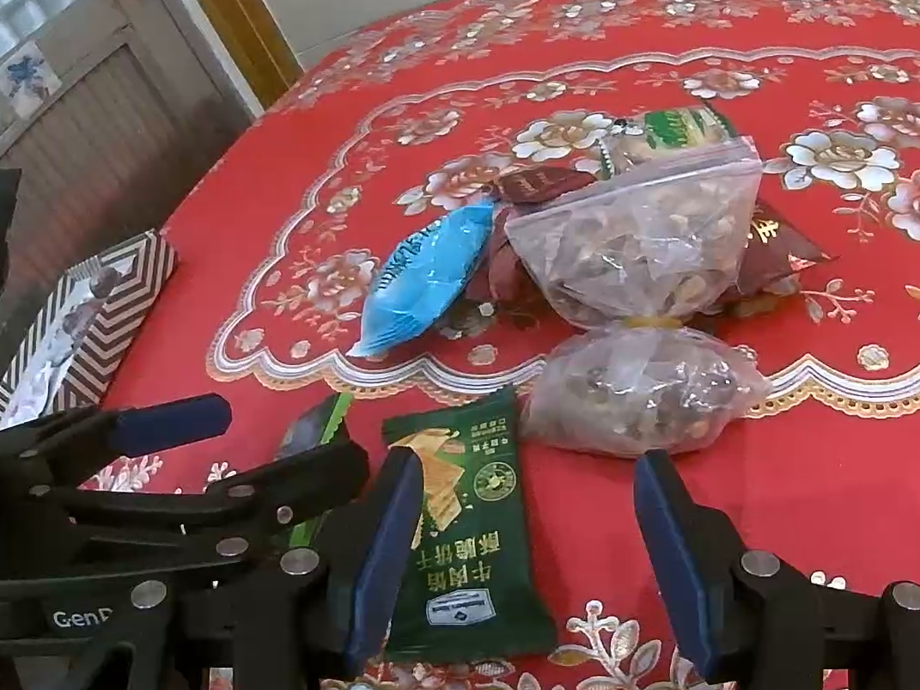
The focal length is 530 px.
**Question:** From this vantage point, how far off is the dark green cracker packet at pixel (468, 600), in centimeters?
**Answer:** 14.0 cm.

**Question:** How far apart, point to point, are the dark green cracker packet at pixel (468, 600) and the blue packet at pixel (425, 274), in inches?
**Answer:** 5.0 in.

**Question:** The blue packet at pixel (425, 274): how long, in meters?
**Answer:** 0.076 m.

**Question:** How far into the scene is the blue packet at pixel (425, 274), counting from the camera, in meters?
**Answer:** 0.211 m.

